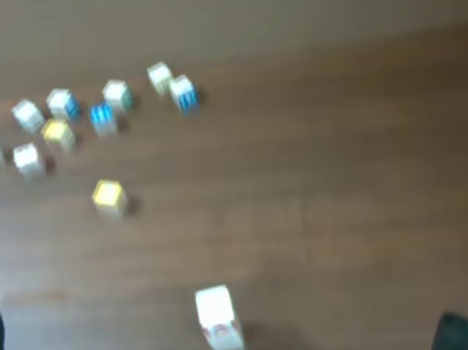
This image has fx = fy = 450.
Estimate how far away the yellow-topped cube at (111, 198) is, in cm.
56.9
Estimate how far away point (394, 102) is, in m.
0.636
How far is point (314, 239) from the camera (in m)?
0.522
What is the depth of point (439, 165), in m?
0.560
